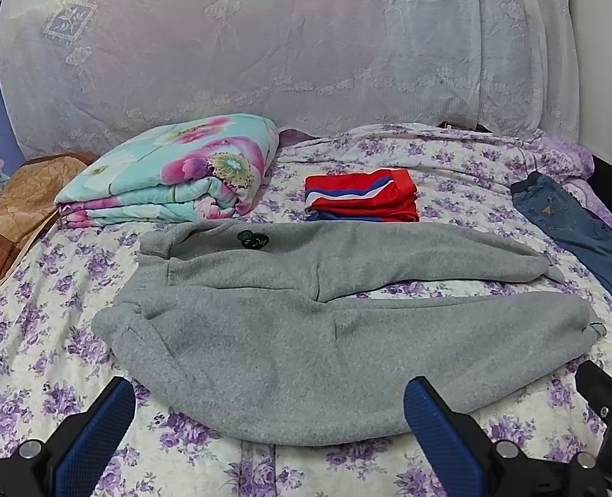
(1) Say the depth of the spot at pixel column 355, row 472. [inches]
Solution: Approximately 8.6 inches.
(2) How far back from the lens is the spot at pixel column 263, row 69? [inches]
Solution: Approximately 31.8 inches.
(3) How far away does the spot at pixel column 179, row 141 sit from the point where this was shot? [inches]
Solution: Approximately 27.2 inches.
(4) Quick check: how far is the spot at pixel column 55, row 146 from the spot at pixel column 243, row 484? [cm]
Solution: Approximately 113.5 centimeters.
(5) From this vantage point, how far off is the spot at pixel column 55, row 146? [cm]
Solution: Approximately 82.2 centimeters.
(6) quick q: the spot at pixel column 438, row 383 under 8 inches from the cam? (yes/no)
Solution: No.
